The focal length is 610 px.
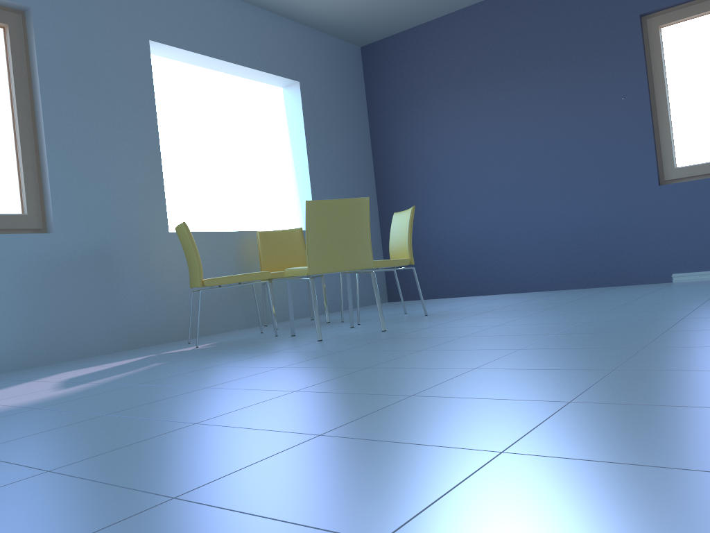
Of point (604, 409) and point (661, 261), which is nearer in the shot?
point (604, 409)

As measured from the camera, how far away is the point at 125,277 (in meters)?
3.73

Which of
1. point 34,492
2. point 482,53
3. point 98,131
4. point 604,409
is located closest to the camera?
point 34,492

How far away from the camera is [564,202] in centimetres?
491

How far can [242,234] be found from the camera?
4.52 meters

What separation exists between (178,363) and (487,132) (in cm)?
354

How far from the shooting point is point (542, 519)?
0.73 meters

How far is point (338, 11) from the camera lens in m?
5.13

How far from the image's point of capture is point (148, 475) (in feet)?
3.55

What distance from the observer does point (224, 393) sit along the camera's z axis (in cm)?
183

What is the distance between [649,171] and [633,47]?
928 millimetres

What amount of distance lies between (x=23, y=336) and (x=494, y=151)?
3.80m

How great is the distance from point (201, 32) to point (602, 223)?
3311 mm

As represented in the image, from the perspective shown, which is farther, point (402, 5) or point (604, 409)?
point (402, 5)

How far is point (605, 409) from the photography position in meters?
1.20

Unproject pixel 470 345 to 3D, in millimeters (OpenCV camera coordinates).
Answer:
(434, 296, 2312)

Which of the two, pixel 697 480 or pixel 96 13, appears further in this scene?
pixel 96 13

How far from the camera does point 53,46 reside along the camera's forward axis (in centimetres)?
350

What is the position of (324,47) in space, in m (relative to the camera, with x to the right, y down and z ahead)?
(-0.27, -1.97, 5.54)

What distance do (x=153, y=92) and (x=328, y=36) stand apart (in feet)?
7.05

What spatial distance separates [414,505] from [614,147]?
446cm

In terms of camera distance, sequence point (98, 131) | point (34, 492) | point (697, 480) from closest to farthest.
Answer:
point (697, 480), point (34, 492), point (98, 131)

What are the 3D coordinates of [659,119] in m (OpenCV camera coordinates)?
(2.23, -1.08, 4.51)
